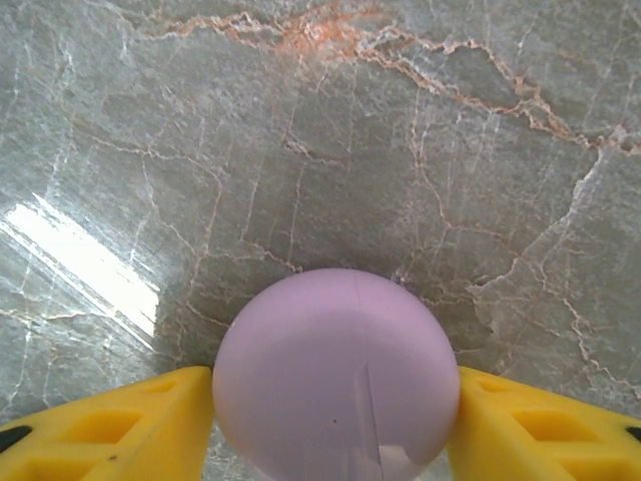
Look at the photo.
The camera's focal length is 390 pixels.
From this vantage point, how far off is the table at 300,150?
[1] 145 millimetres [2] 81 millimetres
[2] 81 millimetres
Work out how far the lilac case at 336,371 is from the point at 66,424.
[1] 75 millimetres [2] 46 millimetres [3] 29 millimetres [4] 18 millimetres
[2] 46 millimetres
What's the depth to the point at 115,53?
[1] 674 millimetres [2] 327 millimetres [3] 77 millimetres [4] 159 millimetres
[3] 77 millimetres
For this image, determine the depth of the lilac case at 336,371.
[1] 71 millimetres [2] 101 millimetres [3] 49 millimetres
[1] 71 millimetres
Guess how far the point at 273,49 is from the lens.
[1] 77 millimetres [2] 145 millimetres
[1] 77 millimetres
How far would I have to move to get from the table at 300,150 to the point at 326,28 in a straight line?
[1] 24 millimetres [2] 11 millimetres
[1] 24 millimetres
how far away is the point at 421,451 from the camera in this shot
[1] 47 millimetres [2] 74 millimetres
[2] 74 millimetres
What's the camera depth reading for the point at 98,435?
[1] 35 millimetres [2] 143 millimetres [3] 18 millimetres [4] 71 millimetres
[4] 71 millimetres
